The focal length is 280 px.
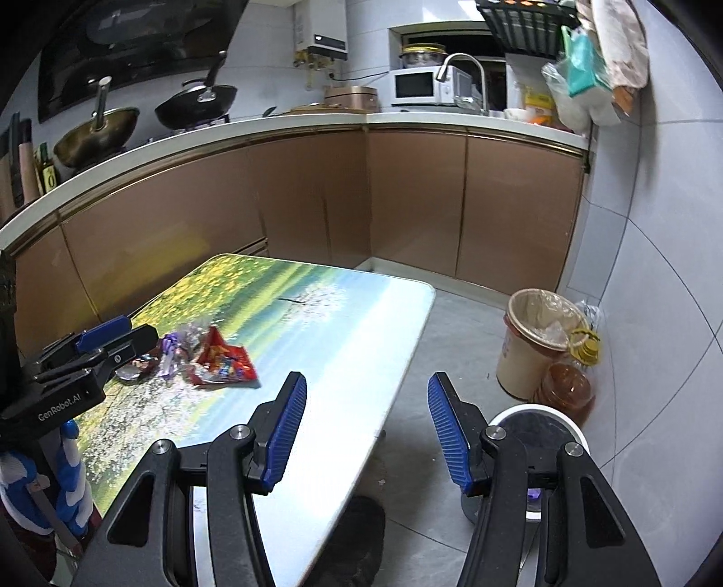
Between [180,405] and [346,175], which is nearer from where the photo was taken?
[180,405]

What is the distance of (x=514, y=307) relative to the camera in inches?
29.49

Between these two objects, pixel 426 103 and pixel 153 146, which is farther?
pixel 426 103

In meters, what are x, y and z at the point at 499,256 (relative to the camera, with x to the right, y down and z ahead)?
(0.536, -0.208, 1.033)

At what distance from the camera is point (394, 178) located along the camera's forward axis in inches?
43.83

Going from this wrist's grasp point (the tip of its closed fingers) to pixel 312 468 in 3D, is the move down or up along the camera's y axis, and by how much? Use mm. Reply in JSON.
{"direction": "down", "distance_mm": 122}

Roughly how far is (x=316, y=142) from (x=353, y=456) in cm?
97.2

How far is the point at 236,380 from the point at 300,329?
127 mm

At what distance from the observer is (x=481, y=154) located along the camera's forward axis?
2.804 ft

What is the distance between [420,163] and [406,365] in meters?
0.952

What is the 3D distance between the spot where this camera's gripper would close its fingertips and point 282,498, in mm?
185

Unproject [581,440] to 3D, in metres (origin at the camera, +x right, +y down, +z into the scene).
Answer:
(0.424, 0.264, 0.381)

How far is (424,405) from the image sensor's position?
80.4 centimetres

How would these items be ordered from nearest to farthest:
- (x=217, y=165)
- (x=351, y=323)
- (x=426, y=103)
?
(x=351, y=323) < (x=217, y=165) < (x=426, y=103)

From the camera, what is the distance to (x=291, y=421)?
0.311 feet

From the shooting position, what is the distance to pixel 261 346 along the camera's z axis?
15.17 inches

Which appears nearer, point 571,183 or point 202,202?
point 202,202

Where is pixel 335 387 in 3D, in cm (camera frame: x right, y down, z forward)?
(-3.8, 9.5, 32.3)

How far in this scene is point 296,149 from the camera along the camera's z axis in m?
0.803

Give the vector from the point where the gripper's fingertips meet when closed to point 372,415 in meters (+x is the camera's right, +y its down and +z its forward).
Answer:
(0.005, 0.081, 0.160)

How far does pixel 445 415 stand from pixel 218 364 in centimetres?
31.8

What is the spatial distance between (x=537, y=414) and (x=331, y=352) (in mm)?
441

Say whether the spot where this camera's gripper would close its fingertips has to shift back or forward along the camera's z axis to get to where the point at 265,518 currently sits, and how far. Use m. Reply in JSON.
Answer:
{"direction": "forward", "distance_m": 0.063}

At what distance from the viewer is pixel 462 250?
1.122 m

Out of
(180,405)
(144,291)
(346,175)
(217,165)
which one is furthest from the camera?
(346,175)

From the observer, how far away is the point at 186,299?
0.506 metres

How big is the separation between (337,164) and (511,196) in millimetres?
678
